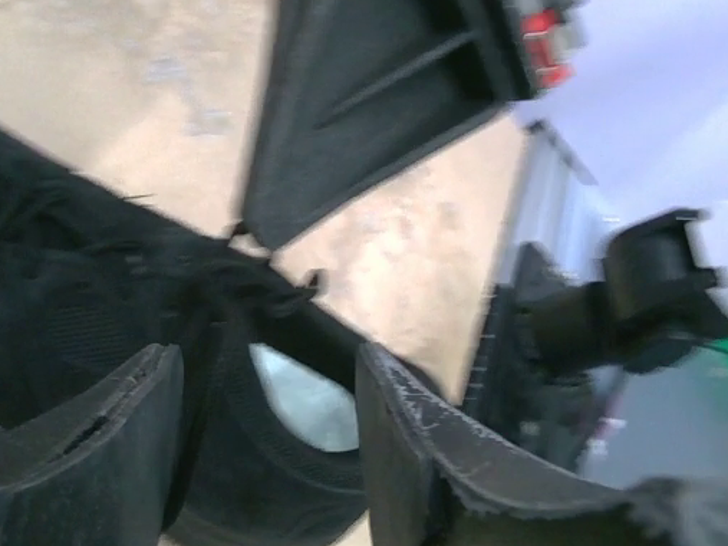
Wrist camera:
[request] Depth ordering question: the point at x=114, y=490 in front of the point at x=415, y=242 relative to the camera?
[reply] yes
